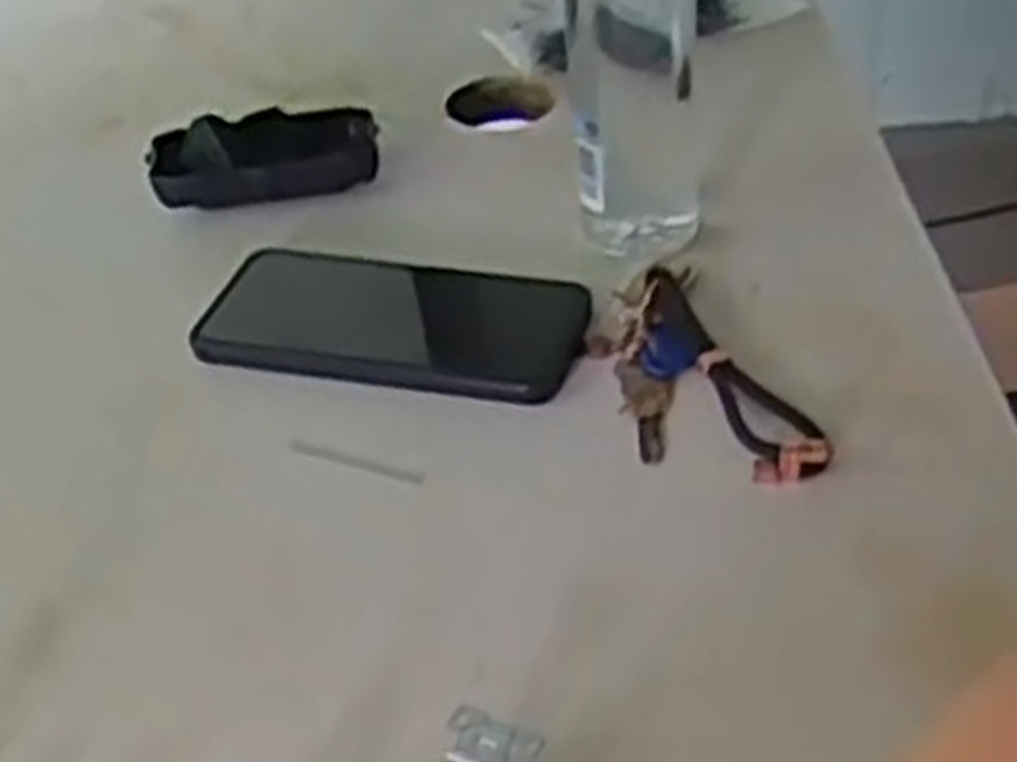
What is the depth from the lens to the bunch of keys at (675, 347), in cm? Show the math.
Edge pixels: (637, 276), (805, 480)
Physical size across the line of sight ≈ 11.1 cm
Size in the image = √((805 - 637)² + (480 - 276)²) = 264 px
Focal length ≈ 1450 px
Depth = focal length · physical size / size in the image = 1450 · 11.1 / 264 = 61.0 cm
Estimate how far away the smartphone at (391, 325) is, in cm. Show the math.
Edge pixels: (211, 303), (583, 348)
Physical size across the line of sight ≈ 16.6 cm
Size in the image = √((583 - 211)² + (348 - 303)²) = 375 px
Depth = focal length · physical size / size in the image = 1450 · 16.6 / 375 = 64.2 cm
